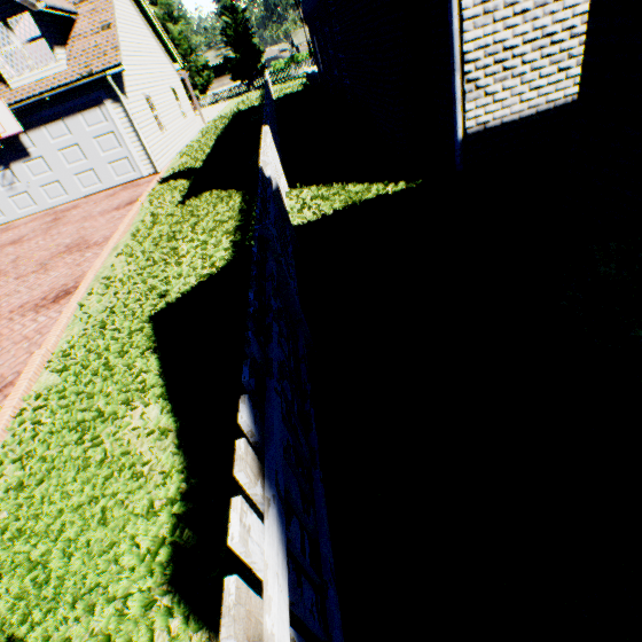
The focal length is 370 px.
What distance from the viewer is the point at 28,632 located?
2.88m

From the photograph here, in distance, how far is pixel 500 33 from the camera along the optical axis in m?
4.88

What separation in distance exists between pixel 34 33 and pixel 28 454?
71.7 feet

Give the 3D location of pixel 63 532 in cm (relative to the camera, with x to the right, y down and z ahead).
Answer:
(-247, 202, 344)

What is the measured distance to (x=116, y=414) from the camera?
4.39 metres

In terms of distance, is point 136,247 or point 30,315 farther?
point 136,247

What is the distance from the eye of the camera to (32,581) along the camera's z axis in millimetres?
3176

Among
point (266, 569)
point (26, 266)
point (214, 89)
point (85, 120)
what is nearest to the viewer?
point (266, 569)

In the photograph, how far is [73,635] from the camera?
2.82 m

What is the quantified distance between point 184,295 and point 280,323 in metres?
3.93

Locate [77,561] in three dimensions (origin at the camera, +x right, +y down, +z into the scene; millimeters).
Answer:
(-2137, 2095, 3148)

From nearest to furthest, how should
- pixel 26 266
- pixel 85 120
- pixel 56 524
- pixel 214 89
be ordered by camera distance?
pixel 56 524
pixel 26 266
pixel 85 120
pixel 214 89

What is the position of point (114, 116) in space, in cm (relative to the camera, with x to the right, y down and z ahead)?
(-760, -747, 1319)

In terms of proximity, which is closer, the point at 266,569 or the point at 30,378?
the point at 266,569

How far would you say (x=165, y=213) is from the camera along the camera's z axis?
9004mm

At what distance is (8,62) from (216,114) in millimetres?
19863

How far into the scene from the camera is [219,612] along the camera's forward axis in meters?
2.08

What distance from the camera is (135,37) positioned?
15.7 m

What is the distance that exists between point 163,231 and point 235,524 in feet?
27.4

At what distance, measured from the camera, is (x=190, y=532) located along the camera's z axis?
9.06ft

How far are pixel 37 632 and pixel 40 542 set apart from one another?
0.77 m

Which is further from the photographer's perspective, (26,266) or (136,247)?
(26,266)

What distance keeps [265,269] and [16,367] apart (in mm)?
5433
